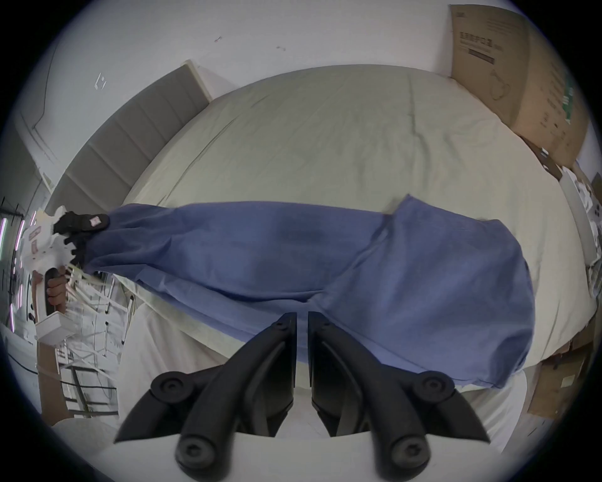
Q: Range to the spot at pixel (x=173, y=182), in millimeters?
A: Its depth is about 367 mm.
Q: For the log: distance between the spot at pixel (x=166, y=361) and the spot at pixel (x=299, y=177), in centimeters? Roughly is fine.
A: roughly 37 cm
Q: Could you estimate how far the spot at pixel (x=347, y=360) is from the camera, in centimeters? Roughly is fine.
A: 6 cm.
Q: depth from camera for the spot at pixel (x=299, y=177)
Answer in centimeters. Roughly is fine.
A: The depth is 25 cm.
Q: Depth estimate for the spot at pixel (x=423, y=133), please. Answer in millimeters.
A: It's roughly 234 mm from the lens.
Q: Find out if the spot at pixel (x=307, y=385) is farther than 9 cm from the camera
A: Yes
